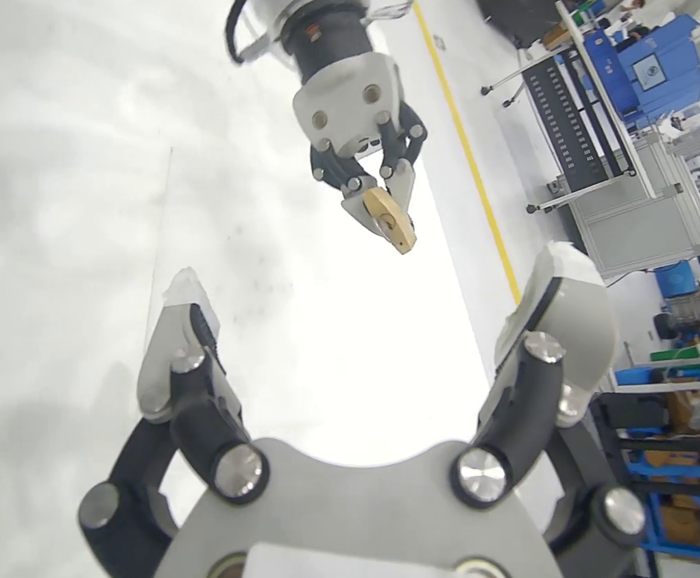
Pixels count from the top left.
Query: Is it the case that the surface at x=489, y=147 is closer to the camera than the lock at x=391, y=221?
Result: Nope
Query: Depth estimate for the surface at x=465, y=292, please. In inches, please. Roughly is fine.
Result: Close to 68 in.
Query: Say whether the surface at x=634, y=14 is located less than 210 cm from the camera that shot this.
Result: Nope
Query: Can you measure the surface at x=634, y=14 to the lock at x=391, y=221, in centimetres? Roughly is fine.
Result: That's roughly 698 cm.
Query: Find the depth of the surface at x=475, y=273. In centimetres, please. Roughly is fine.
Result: About 182 cm.
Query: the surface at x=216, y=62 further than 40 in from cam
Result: Nope
